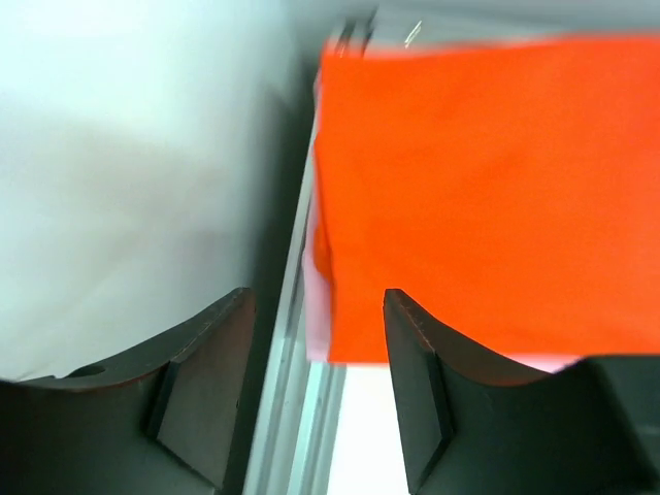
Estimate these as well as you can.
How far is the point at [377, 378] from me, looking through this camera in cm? 29 cm
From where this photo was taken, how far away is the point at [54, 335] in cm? 17 cm
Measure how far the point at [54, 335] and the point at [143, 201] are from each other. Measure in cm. 8 cm
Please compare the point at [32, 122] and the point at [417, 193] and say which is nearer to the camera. the point at [32, 122]
